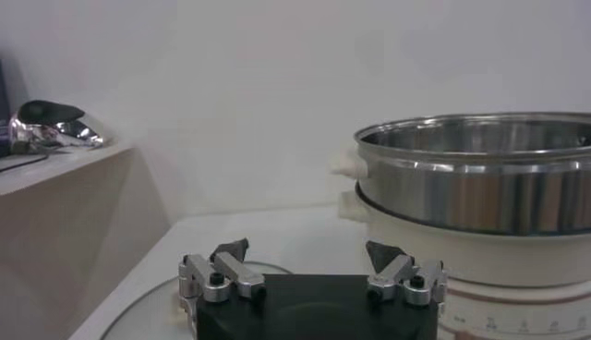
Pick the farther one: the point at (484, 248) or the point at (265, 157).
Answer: As for the point at (484, 248) and the point at (265, 157), the farther away is the point at (265, 157).
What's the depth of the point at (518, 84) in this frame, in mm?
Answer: The camera's distance to the point at (518, 84) comes out to 680 mm.
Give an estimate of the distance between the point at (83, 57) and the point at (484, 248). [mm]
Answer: The distance from the point at (83, 57) to the point at (484, 248) is 828 mm.
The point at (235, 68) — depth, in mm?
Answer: The camera depth at the point at (235, 68) is 677 mm.
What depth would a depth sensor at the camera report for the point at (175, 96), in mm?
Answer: The camera depth at the point at (175, 96) is 696 mm.
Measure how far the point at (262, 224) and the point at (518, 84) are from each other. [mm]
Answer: The distance from the point at (262, 224) to the point at (518, 84) is 658 mm.
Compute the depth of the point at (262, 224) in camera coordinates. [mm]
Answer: In camera coordinates, the point at (262, 224) has a depth of 687 mm.
